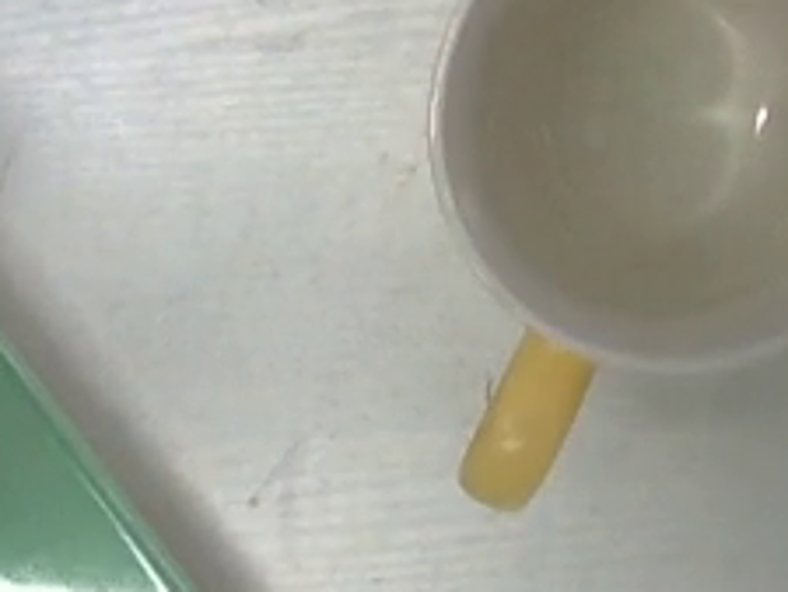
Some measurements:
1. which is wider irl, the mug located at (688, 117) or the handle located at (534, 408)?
The mug.
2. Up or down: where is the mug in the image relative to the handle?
Up.
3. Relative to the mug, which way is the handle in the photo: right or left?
Left.
